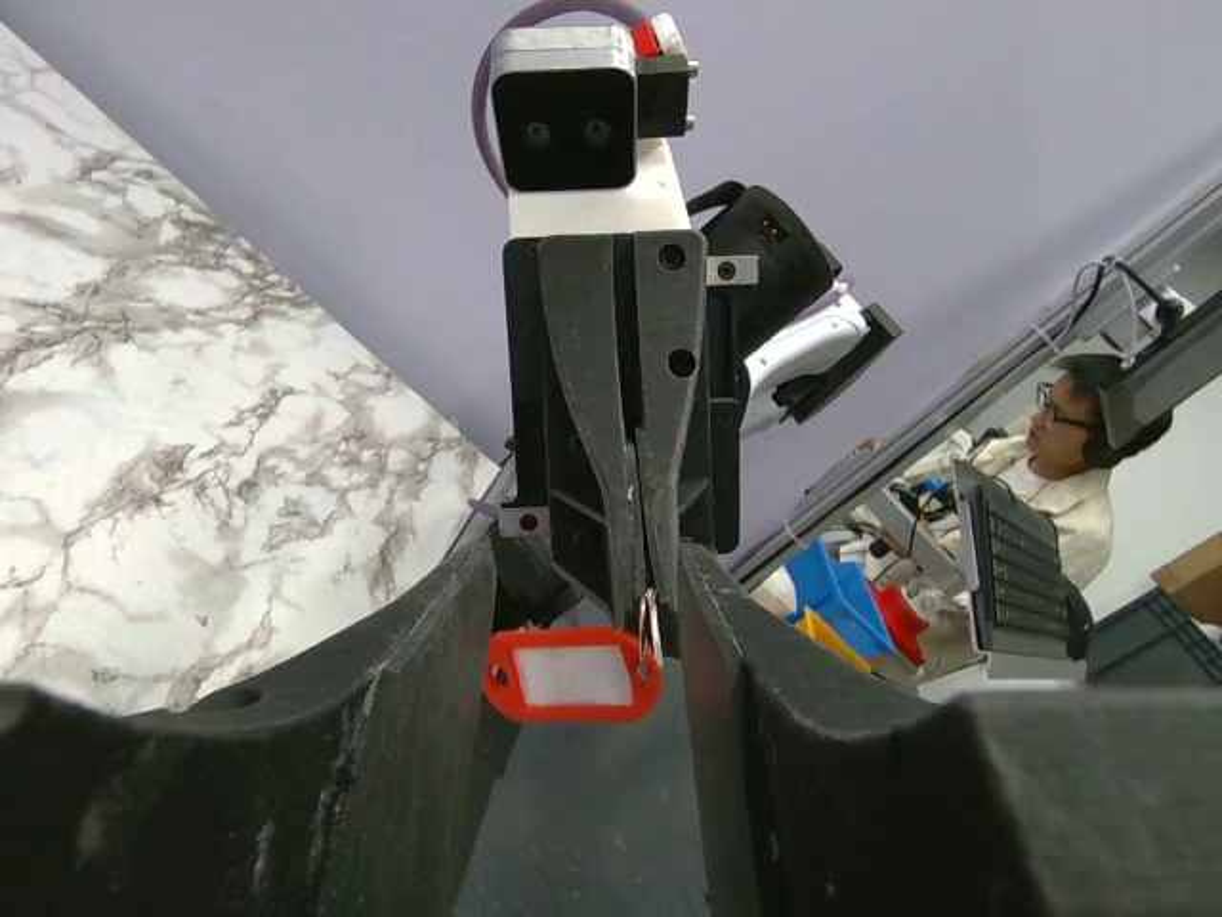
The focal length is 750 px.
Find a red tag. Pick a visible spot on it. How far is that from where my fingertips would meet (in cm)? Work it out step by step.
Where the fingertips would meet: pixel (584, 562), depth ≈ 14.9 cm
Red tag: pixel (566, 673), depth ≈ 17.1 cm
Ahead = object depth - fingertip depth = 17.1 - 14.9 = 2.2 cm
Right of the fingertips ≈ -0.5 cm
Down from the fingertips ≈ 2.8 cm
Straight-line distance = √(ahead² + right² + down²) = √(2.2² + (-0.5)² + 2.8²) = 3.6 cm
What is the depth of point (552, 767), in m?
0.62
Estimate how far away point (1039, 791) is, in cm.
3.1
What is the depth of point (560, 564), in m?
0.23
